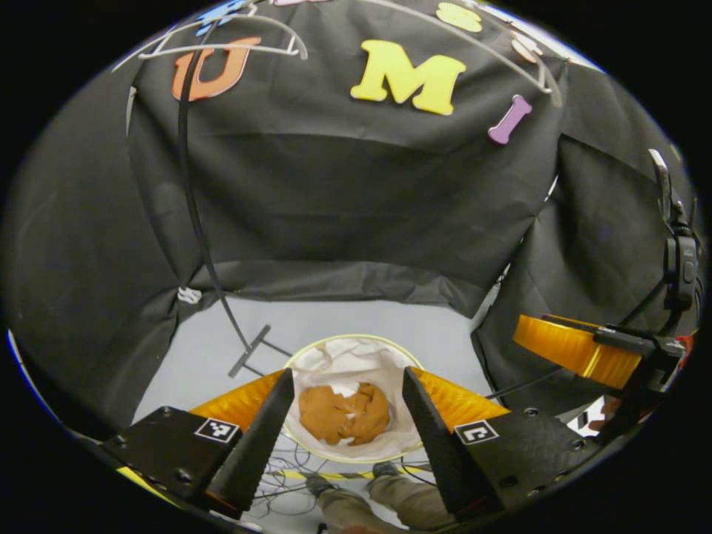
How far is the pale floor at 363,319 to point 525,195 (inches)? About 38.2 in.
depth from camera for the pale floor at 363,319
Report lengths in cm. About 113.1 cm.
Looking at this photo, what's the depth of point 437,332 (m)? About 1.147 m.
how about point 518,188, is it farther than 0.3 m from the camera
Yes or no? Yes.
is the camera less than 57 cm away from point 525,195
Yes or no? No.
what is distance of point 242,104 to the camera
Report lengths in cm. About 45.3 cm.
